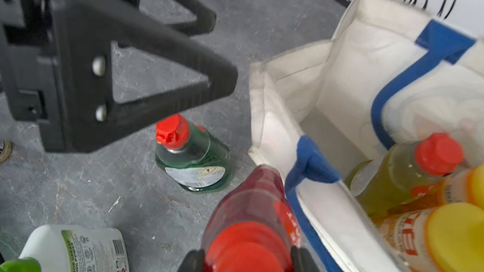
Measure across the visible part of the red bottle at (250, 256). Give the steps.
True span: about 2.7 cm
Edges: (205, 256), (290, 256)
Span in the image = 290 - 205 = 85 px
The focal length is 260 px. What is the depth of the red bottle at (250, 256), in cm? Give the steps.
Depth = focal length * true span / span in the image = 260 * 2.7 / 85 = 8.3 cm
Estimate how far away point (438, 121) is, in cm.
28.9
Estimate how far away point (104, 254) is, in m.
0.321
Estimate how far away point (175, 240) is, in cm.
38.5
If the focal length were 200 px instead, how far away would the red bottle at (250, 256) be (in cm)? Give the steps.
Depth = focal length * true span / span in the image = 200 * 2.7 / 85 = 6.4 cm
